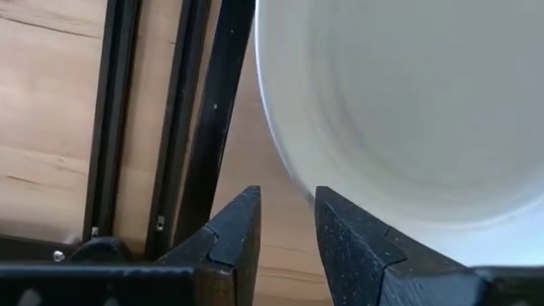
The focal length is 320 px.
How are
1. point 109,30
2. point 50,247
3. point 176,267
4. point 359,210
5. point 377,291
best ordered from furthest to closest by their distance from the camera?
1. point 50,247
2. point 109,30
3. point 359,210
4. point 377,291
5. point 176,267

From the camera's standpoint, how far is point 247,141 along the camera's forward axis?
0.292m

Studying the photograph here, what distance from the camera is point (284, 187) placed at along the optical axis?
1.007 feet

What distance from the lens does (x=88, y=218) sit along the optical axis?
0.284 metres

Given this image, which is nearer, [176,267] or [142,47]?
[176,267]

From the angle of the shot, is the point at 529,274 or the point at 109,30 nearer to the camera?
the point at 529,274

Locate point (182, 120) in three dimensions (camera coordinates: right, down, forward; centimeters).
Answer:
(-7.8, -2.9, 27.7)

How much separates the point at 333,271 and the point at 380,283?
0.027 m

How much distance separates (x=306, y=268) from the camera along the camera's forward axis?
1.083 feet

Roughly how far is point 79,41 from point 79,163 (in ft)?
0.347

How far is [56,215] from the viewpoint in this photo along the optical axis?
0.289 metres

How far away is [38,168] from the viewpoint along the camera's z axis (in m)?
0.278

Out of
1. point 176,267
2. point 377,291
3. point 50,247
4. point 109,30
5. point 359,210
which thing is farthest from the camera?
point 50,247

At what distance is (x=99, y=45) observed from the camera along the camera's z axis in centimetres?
25.8

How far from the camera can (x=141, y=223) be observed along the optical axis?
0.298 metres

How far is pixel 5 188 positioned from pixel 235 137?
8.31 inches

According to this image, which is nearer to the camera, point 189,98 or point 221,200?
point 189,98

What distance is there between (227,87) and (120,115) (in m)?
0.095

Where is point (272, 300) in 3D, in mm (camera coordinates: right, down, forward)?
(0, 153, 335)

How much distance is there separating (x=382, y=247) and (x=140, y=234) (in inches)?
11.10

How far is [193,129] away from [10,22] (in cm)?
16.8

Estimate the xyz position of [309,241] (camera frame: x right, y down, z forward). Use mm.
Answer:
(37, 88, 323)

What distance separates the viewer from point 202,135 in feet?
0.937
